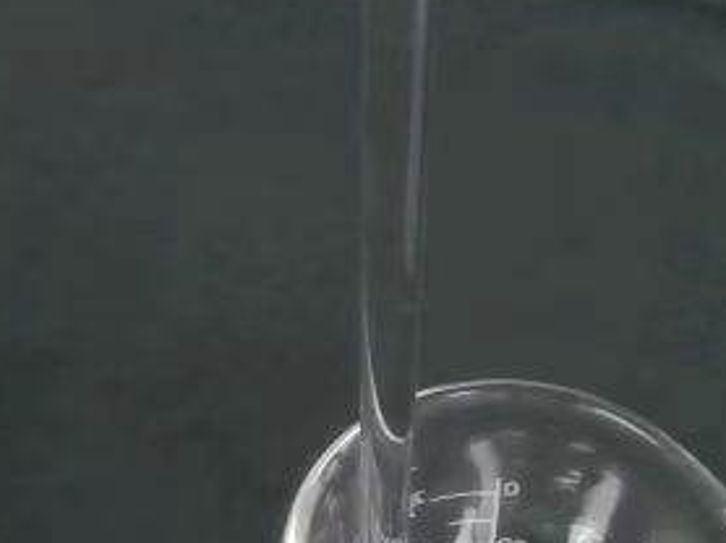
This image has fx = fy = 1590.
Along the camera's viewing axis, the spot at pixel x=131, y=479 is 35.7 cm out.
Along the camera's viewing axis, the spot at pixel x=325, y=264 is 40.0 cm out.
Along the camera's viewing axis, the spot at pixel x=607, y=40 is 45.8 cm out.
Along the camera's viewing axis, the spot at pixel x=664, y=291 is 39.7 cm out.
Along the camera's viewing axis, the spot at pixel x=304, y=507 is 23.6 cm out.
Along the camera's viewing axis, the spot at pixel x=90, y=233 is 40.5 cm out.
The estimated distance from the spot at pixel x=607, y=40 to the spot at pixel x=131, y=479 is 19.3 cm.
